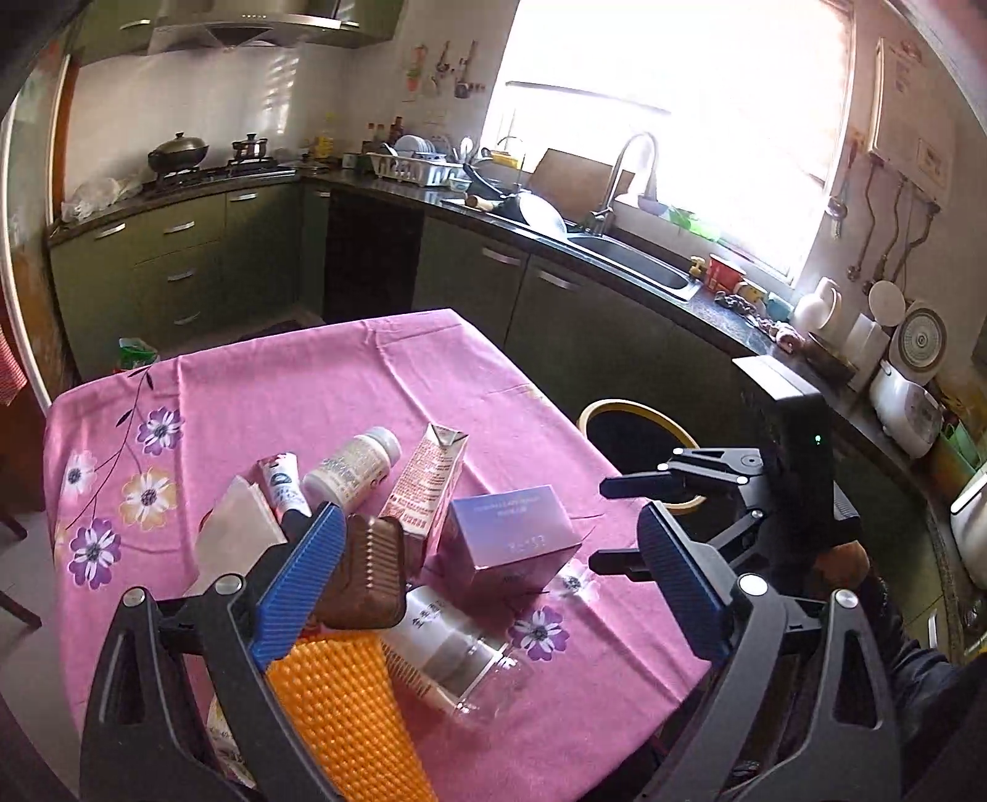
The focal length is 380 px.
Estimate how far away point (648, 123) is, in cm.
109.9
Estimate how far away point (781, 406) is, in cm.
13.9
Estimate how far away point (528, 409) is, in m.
0.471
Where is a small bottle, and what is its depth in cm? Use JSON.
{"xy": [344, 480], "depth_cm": 27.5}
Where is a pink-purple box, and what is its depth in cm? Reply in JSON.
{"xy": [501, 544], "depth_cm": 22.6}
